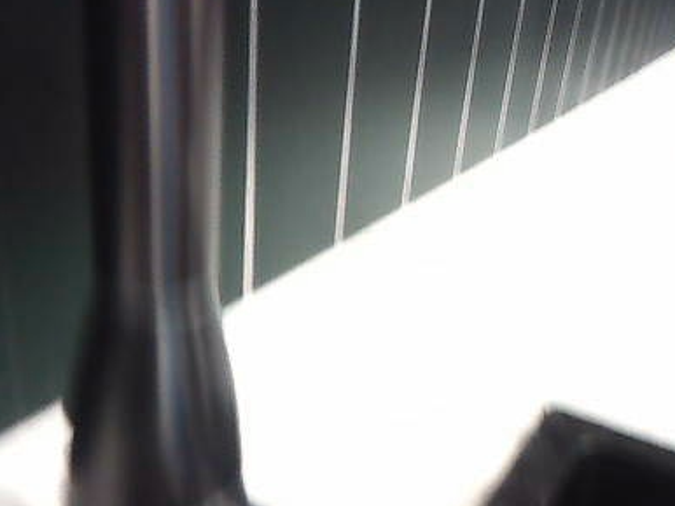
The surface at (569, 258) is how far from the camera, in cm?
57.5 centimeters
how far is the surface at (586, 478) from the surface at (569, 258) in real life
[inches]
9.7 inches
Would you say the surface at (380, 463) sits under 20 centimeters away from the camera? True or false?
false
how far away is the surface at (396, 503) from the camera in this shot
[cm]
32.1 centimeters
